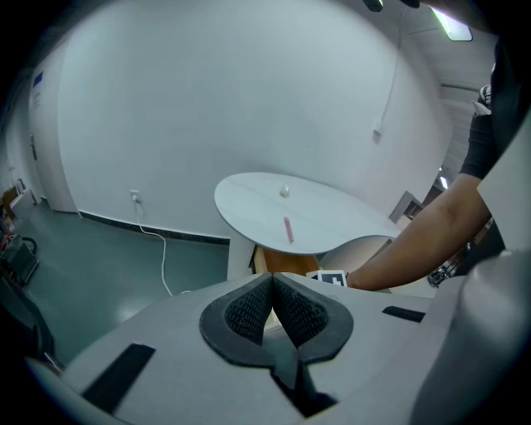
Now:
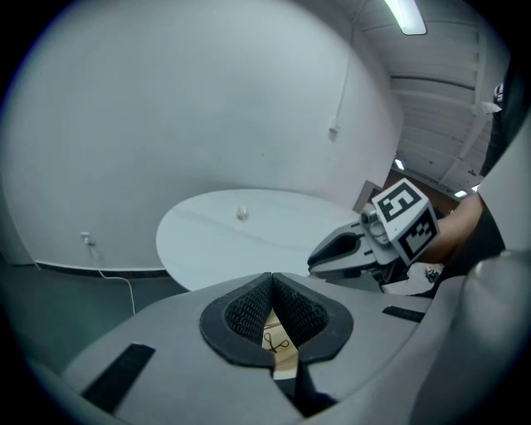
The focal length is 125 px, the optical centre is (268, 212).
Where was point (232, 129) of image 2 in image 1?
[284, 121]
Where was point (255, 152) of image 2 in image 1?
[302, 143]
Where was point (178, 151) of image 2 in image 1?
[235, 134]
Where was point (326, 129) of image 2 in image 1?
[370, 131]
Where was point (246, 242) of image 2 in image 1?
[286, 212]
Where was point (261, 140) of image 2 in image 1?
[308, 133]
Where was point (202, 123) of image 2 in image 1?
[257, 112]
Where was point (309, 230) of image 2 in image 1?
[340, 218]
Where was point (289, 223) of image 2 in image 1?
[324, 209]
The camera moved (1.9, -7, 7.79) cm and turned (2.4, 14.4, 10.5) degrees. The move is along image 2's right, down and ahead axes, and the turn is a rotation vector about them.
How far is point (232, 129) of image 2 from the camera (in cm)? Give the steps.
Same point in image 1: (284, 121)
Lens distortion: too large to triangulate
Depth ≈ 58.7 cm
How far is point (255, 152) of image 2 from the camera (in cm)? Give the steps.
Same point in image 1: (302, 143)
Lens distortion: too large to triangulate
Depth ≈ 70.1 cm
